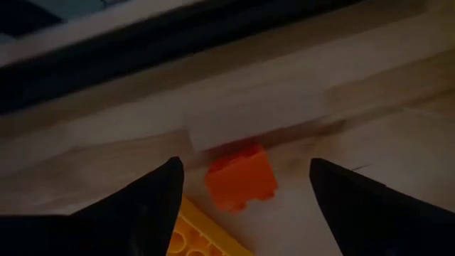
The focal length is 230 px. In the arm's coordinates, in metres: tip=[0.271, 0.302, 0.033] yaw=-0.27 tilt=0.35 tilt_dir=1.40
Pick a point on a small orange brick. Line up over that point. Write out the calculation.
Small orange brick: at (242, 178)
Spot straight below the gripper: (250, 170)
Gap right in the picture ≈ -0.004 m
Gap up in the picture ≈ -0.004 m
Picture right, in the arm's axes = (cos(yaw), sin(yaw)) = (cos(-0.27), sin(-0.27)) = (0.964, -0.267)
Picture up, in the arm's axes = (-sin(yaw), cos(yaw)) = (0.267, 0.964)
Move = gap right * picture right + gap up * picture up = -0.004 * (0.964, -0.267) + (-0.004) * (0.267, 0.964) = (-0.005, -0.003) m
Target = tip + move = (0.271, 0.302) + (-0.005, -0.003) = (0.266, 0.299) m
Length of the move = sqrt((-0.005)^2 + (-0.003)^2) = 0.006 m
Lined up already (within 0.02 m)? 0.006 < 0.02, so yes
